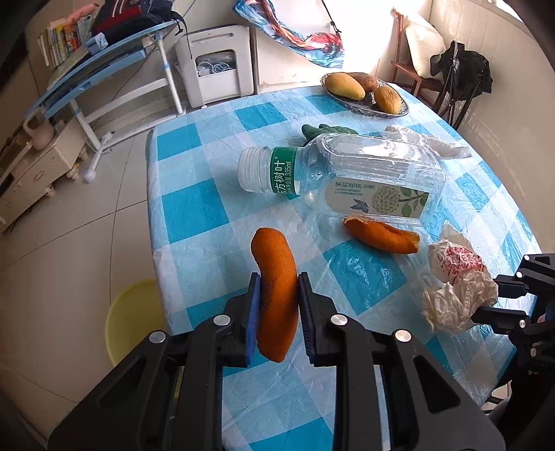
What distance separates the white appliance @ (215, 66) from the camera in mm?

~829 mm

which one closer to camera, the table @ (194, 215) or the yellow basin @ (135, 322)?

the table

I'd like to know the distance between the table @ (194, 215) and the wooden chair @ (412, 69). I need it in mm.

~1487 mm

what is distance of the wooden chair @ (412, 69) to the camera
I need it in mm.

~852 mm

